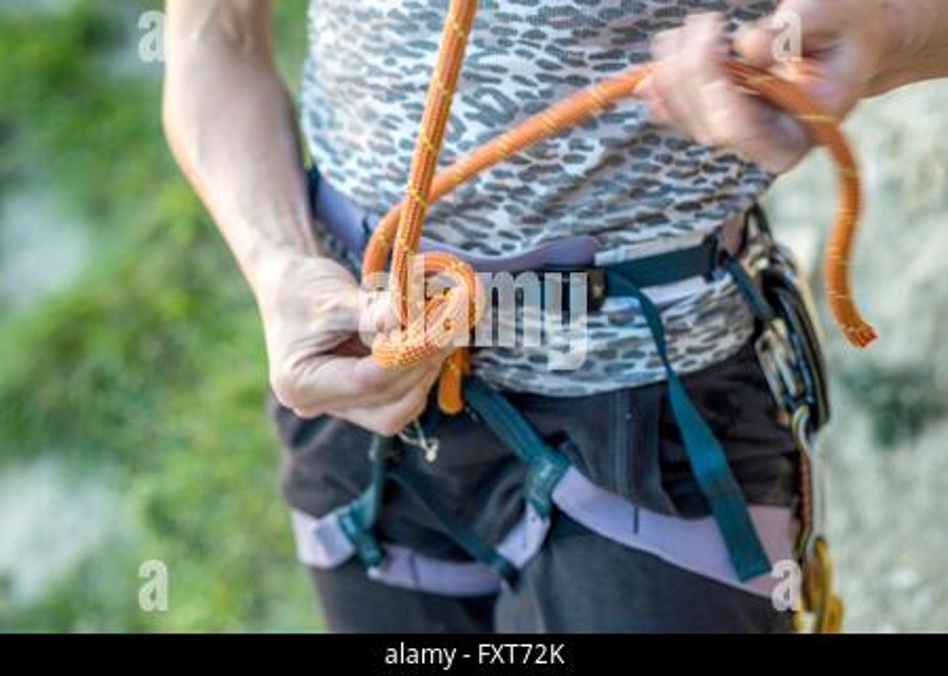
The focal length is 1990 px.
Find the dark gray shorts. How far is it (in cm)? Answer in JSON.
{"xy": [571, 552], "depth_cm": 133.3}
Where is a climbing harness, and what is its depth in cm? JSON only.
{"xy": [539, 457], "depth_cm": 133.0}
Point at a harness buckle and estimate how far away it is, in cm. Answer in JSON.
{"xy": [569, 286], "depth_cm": 127.5}
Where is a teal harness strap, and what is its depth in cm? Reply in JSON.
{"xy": [704, 451], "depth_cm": 129.2}
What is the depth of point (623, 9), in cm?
119.2
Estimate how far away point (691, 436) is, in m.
1.291
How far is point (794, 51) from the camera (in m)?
1.045
